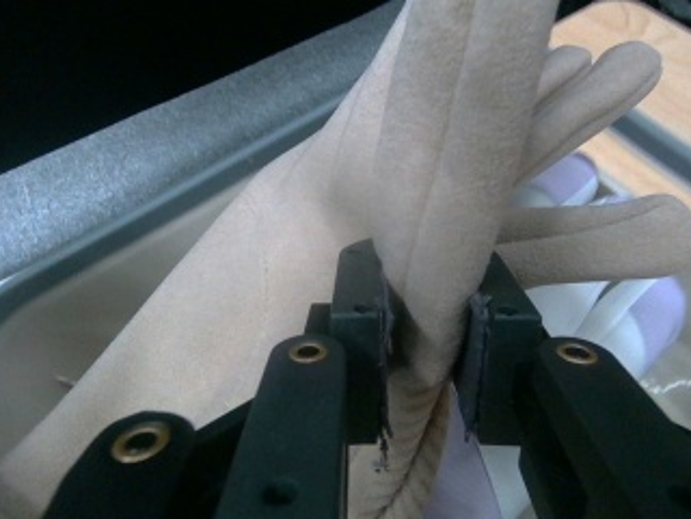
* **depth to the spot at pixel [674, 398]:** 7.7 inches
* **depth of the spot at pixel [389, 312]:** 3.3 inches
* **the spot at pixel [335, 496] depth value:** 1.9 inches
* **Distance (the spot at pixel [674, 398], the spot at pixel [478, 78]):** 7.8 inches
* **closer to camera (the spot at pixel [551, 357] vs the spot at pixel [616, 100]):** The spot at pixel [551, 357]
* **the spot at pixel [478, 78] z distance from camera:** 2.6 inches
* **depth reading for the spot at pixel [450, 96]:** 2.8 inches
